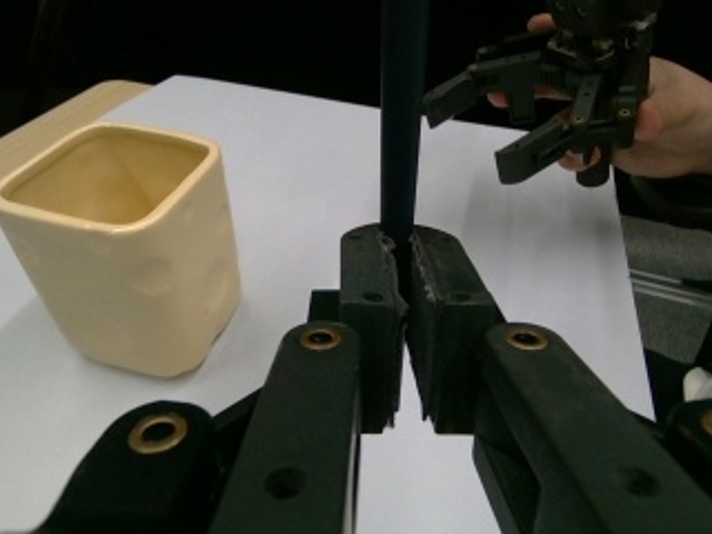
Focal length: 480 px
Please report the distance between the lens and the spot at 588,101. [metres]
about 0.264 metres

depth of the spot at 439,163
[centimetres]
about 45.5 centimetres

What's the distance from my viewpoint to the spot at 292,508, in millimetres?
about 45 millimetres

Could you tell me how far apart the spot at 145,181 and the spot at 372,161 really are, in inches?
about 9.0 inches

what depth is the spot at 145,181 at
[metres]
about 0.278 metres

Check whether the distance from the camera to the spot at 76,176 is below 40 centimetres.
yep

